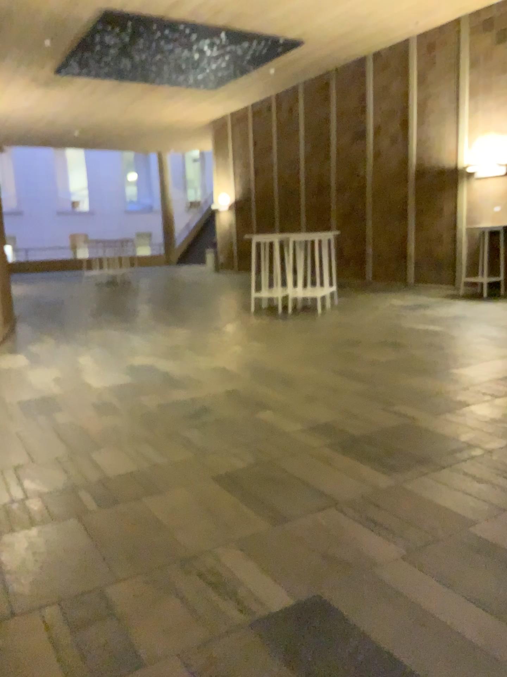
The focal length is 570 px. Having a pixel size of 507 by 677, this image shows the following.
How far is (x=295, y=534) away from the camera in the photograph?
2.29m

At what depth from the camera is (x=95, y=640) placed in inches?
68.1

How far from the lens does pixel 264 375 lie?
4.78m

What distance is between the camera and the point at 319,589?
1.92 metres

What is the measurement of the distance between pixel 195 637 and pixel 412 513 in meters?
1.12

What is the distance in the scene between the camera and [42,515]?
2520 millimetres

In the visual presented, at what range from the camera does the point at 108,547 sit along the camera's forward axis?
2244mm

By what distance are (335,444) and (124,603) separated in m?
1.63

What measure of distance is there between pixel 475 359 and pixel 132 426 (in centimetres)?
294

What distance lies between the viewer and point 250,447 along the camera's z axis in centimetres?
327

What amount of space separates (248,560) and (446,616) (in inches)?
28.0

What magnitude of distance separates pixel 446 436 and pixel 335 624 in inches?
70.0

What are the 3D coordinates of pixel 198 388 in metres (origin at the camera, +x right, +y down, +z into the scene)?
(-0.43, 0.46, 4.50)

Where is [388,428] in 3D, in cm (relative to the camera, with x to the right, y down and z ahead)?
(82, 59, 344)

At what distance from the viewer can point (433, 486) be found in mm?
2666

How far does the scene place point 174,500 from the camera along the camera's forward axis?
2633 millimetres

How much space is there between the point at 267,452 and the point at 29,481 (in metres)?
1.25

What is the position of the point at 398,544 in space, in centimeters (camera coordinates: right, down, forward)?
(56, 82, 219)
